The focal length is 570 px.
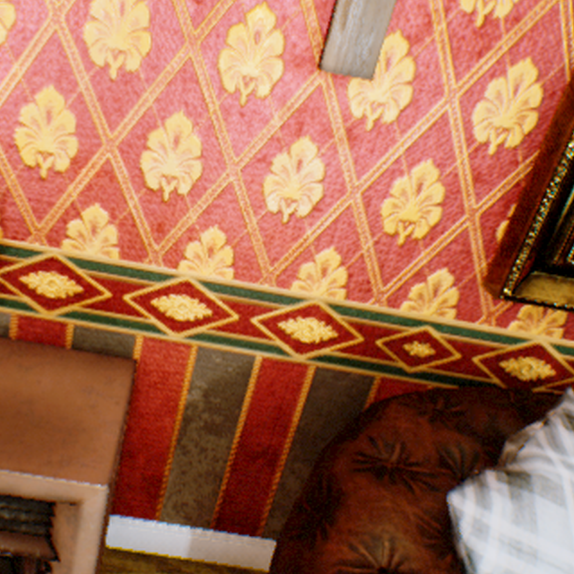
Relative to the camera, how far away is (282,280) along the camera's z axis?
181 cm

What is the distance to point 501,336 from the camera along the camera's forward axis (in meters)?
2.00

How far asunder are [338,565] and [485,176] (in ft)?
3.53

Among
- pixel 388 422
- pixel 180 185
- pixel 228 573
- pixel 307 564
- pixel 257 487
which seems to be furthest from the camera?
pixel 228 573

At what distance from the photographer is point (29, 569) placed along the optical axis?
1.75 m

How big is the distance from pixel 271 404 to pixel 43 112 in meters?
1.22

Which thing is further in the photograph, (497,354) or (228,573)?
(228,573)

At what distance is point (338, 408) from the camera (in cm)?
209

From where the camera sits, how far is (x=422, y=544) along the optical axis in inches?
55.2

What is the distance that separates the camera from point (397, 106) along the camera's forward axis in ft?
5.13

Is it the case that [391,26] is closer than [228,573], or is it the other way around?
[391,26]

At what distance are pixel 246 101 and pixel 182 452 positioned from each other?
1289 millimetres

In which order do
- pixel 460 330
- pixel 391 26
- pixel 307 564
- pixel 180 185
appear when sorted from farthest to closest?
pixel 460 330
pixel 180 185
pixel 391 26
pixel 307 564

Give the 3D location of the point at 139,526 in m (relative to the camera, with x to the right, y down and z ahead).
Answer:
(-0.58, 0.90, 2.30)

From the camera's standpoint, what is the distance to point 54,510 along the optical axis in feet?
5.29

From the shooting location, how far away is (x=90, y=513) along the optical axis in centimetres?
152

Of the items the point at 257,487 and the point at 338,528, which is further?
the point at 257,487

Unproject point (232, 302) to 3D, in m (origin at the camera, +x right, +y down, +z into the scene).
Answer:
(-0.18, 0.04, 1.84)

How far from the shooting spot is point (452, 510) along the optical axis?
1361mm

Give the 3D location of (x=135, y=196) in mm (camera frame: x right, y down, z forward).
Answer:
(-448, -268, 1619)

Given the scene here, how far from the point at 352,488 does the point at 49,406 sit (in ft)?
2.79

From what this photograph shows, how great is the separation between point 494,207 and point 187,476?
55.6 inches

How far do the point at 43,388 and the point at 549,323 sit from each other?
1.59 m
